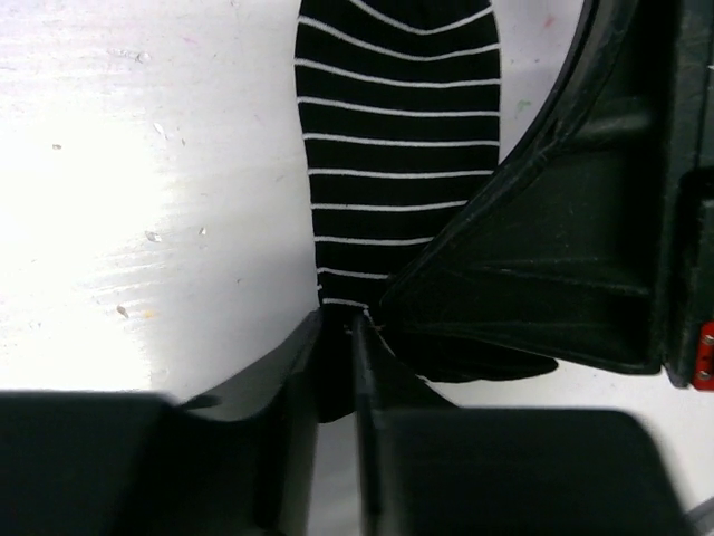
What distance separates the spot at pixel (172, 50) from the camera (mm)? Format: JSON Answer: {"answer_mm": 134}
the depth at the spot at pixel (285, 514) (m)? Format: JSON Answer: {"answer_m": 0.076}
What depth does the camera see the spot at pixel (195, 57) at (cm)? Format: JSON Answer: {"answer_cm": 13.7}
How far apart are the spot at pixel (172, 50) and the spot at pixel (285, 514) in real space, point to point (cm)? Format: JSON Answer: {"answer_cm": 13.3}
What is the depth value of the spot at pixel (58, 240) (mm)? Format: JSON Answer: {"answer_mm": 126}
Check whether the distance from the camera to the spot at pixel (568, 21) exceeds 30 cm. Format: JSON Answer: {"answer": false}
